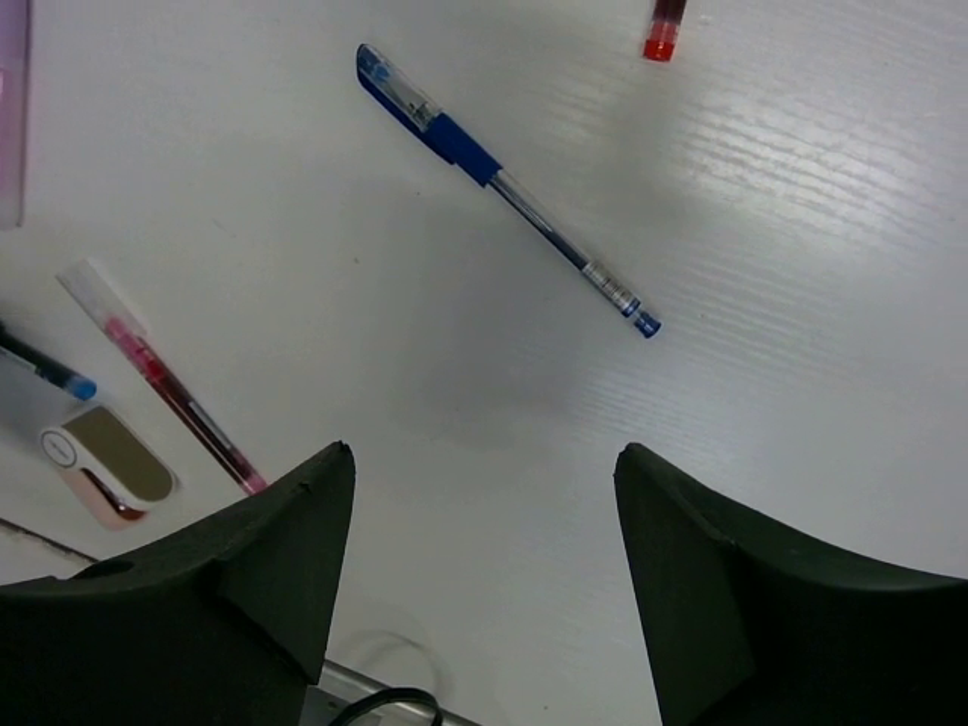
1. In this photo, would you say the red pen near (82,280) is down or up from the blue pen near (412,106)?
down
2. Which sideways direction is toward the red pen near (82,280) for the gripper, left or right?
left
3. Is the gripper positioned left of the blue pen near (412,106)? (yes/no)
no
